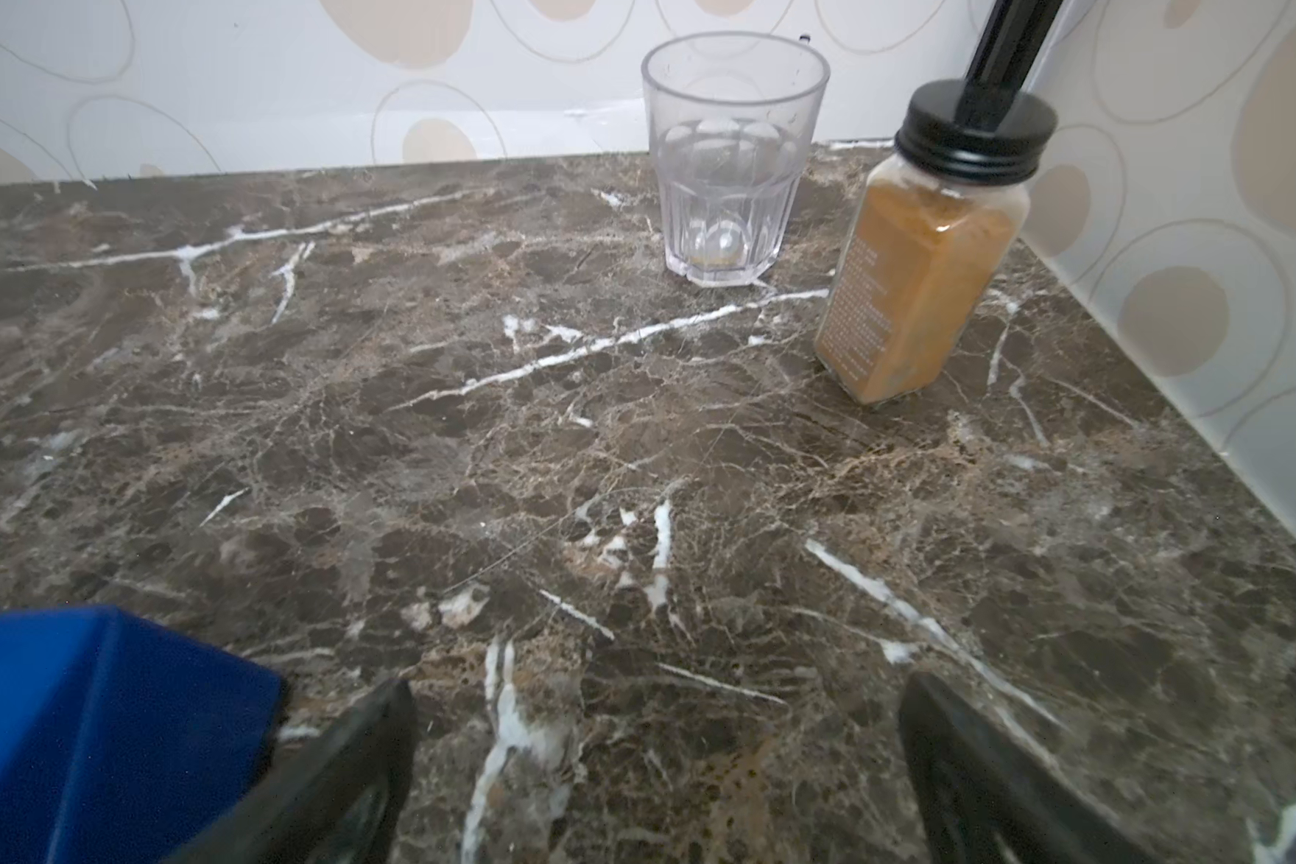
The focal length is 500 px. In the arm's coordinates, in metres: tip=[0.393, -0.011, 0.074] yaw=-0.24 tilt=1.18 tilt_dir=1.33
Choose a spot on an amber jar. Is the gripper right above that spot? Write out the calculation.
Amber jar: at (945, 204)
Where the gripper would land: (660, 763)
Error right in the picture ≈ 0.091 m
Error up in the picture ≈ 0.127 m
Picture right, in the arm's axes = (cos(yaw), sin(yaw)) = (cos(-0.24), sin(-0.24)) = (0.971, -0.238)
Picture up, in the arm's axes = (-sin(yaw), cos(yaw)) = (0.238, 0.971)
Move = error right · picture right + error up · picture up = 0.091 · (0.971, -0.238) + 0.127 · (0.238, 0.971) = (0.119, 0.102) m
New position = tip + move = (0.393, -0.011) + (0.119, 0.102) = (0.512, 0.091) m
Length of the move = √(0.119² + 0.102²) = 0.157 m
Lined up (within 0.02 m)? 0.157 ≥ 0.02, so no
